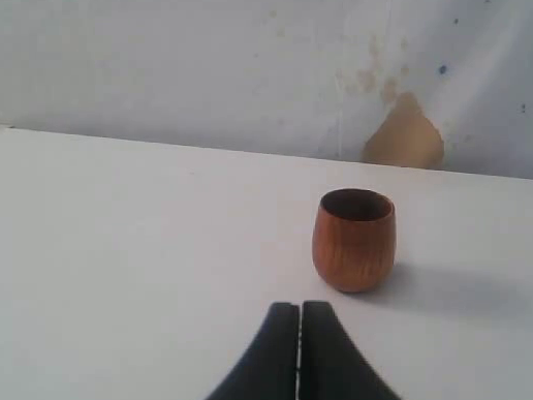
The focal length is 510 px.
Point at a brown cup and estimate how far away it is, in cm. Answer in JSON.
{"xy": [353, 242], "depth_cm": 42.4}
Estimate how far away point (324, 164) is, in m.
0.748
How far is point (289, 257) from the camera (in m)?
0.512
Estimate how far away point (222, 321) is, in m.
0.421
